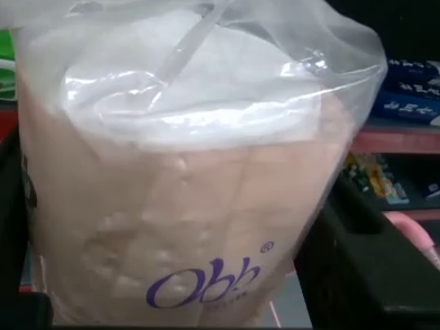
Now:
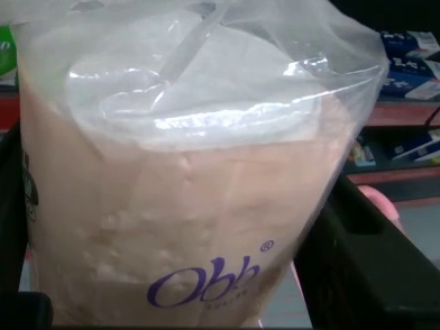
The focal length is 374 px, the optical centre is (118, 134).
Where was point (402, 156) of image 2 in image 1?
[437, 194]
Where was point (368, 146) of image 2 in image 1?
[399, 183]
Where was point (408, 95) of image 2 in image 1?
[433, 123]
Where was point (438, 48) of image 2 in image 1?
out of view
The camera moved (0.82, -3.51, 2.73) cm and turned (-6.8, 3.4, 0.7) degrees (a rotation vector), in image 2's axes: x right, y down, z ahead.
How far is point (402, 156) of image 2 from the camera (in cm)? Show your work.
In image 1: (437, 194)
Lens distortion: small
Corrected for the turn = (437, 194) rotated by (6.8, -3.4, -0.7) degrees = (398, 144)
Disparity in y = 144 - 156 = -12 px
Pixels from centre = 144 - 134 = 10 px
Depth = (focal length * move down - pixels from centre * move ahead) / disparity = (374 * (-3.51) - 10 * 2.73) / (-12) = (-1312.74 - 27.3) / (-12) = -1340.04 / (-12) = 111.7 cm
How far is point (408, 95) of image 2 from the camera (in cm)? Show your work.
In image 1: (433, 123)
Lens distortion: small
Corrected for the turn = (433, 123) rotated by (6.8, -3.4, -0.7) degrees = (400, 76)
Disparity in y = 76 - 95 = -19 px
Pixels from centre = 76 - 134 = -58 px
Depth = (focal length * move down - pixels from centre * move ahead) / disparity = (374 * (-3.51) - (-58) * 2.73) / (-19) = (-1312.74 - (-158.34)) / (-19) = -1154.4 / (-19) = 60.8 cm
